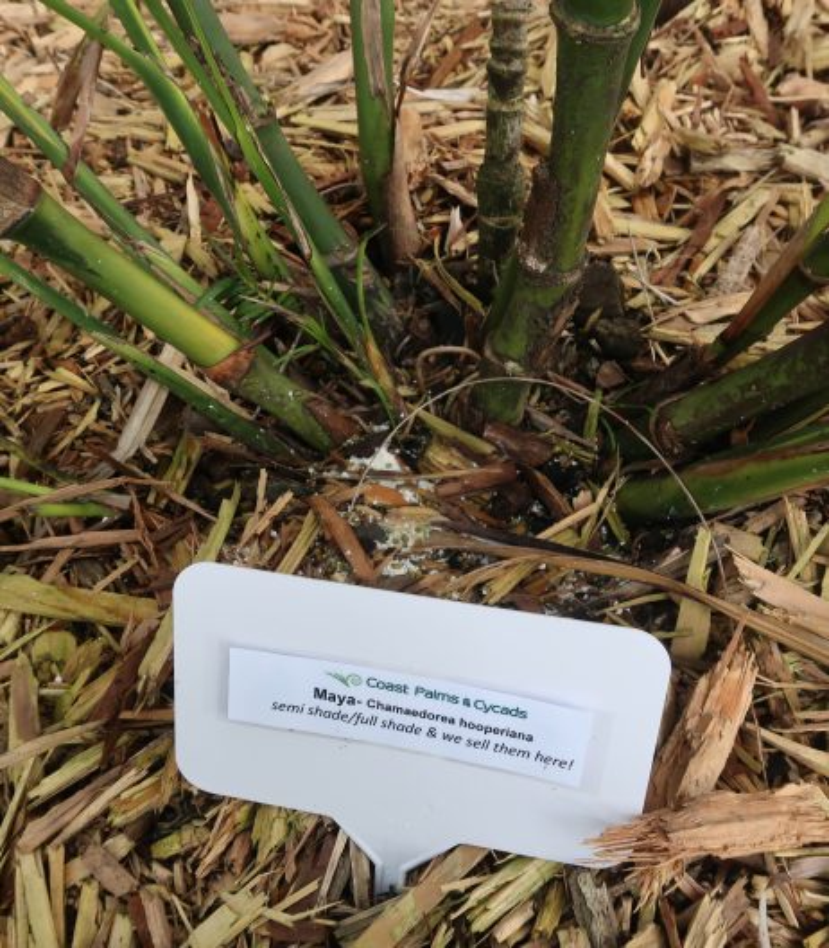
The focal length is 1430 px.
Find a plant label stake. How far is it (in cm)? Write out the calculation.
Position in the image: (415, 715)
Edges: (178, 672), (652, 754)
Span in the image = √((652 − 178)² + (754 − 672)²) = 481 px
Actual span ≈ 10.3 cm
Depth = focal length × actual span ÷ span in the image = 1430 × 10.3 ÷ 481 = 30.6 cm
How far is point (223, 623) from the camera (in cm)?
30.8
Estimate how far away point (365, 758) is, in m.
0.313
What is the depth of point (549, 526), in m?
0.358
